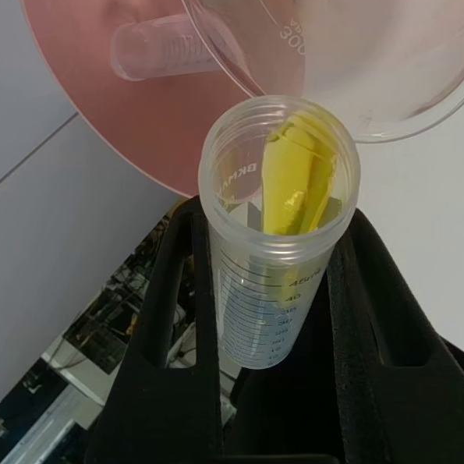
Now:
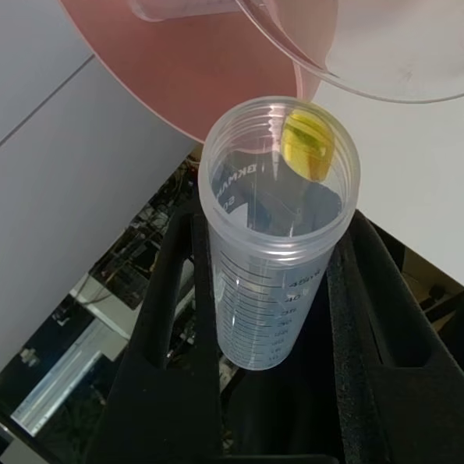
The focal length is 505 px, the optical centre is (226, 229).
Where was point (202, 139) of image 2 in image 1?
[180, 190]
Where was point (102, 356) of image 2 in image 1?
[75, 425]
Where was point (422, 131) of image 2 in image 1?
[388, 182]
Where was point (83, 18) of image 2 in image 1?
[67, 76]
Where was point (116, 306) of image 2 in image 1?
[91, 371]
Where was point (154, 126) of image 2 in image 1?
[132, 184]
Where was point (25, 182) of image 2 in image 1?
[3, 237]
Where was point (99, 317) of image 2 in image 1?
[73, 383]
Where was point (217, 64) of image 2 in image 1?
[194, 120]
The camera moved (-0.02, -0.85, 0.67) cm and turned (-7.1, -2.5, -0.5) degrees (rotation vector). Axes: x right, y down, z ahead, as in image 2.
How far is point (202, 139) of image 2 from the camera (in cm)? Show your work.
Match in image 1: (180, 190)
Lens distortion: small
With the camera's turn undone = (180, 190) rotated by (7.1, 2.5, 0.5) degrees = (202, 126)
Disparity in y = 126 − 139 = -13 px
Pixels from centre = 126 − 229 = -103 px
Depth = (focal length × move down − pixels from centre × move ahead) ÷ disparity = (505 × (-0.85) − (-103) × 0.67) ÷ (-13) = (-429.25 − (-69.01)) ÷ (-13) = -360.24 ÷ (-13) = 27.7 cm
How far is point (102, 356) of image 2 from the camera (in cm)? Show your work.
Match in image 1: (75, 425)
Lens distortion: small
With the camera's turn undone = (75, 425) rotated by (7.1, 2.5, 0.5) degrees = (103, 353)
Disparity in y = 353 − 356 = -3 px, too small to triangulate
Depth ≈ 285.6 cm
